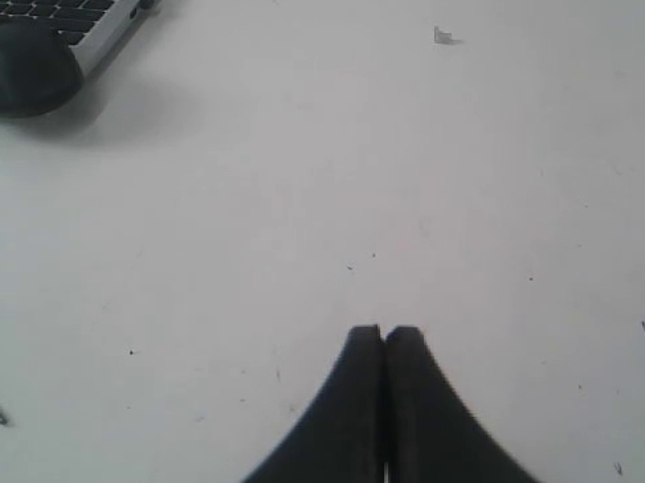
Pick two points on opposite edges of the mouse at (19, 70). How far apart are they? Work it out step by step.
Physical size ~ 5.6 cm
Opposite edges: (15, 22), (24, 116)
Apparent size = sqrt((24 - 15)**2 + (116 - 22)**2) = 94 px
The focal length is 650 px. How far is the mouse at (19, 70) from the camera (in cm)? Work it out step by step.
Depth = focal length * physical size / apparent size = 650 * 5.6 / 94 = 38.7 cm
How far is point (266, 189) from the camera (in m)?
0.359
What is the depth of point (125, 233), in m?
0.327
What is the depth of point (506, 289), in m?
0.310
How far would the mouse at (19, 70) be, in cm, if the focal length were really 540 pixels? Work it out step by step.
Depth = focal length * physical size / apparent size = 540 * 5.6 / 94 = 32.2 cm
